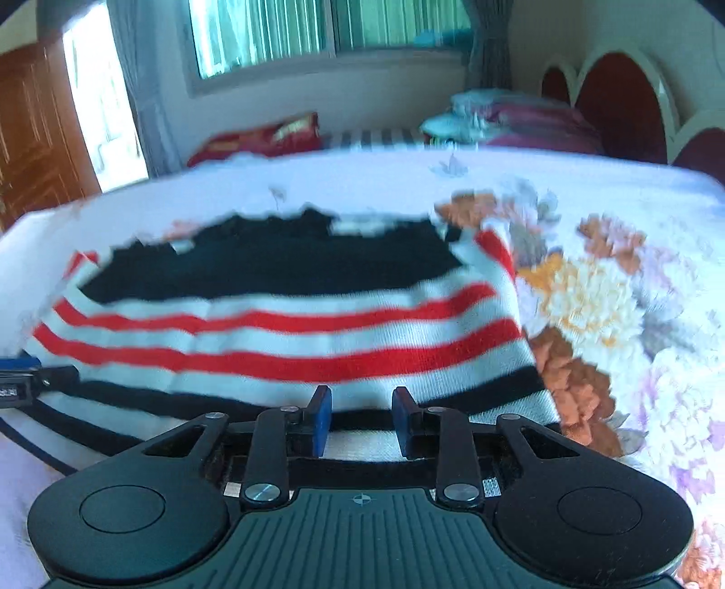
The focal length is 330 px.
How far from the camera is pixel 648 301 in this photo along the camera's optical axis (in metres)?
0.221

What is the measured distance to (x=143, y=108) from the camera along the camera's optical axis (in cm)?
140.4

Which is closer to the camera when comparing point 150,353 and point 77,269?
point 150,353

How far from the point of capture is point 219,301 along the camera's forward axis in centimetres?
23.9

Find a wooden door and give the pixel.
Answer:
(41,135)

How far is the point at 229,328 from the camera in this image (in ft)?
0.699

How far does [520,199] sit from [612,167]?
25.8 centimetres

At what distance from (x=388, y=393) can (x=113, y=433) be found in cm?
17.0

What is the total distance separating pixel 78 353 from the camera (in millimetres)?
211

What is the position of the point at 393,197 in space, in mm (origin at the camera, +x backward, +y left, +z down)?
(-375, -38, -134)

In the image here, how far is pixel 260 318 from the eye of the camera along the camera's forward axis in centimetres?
21.6

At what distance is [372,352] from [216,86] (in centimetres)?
205.5

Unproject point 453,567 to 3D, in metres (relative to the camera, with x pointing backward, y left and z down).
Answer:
(-0.038, -0.014, 0.038)

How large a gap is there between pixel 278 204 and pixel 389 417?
0.311 metres

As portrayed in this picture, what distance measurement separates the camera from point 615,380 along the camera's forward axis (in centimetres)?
17.8

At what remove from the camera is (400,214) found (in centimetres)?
34.6

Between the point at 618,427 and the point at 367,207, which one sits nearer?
the point at 618,427
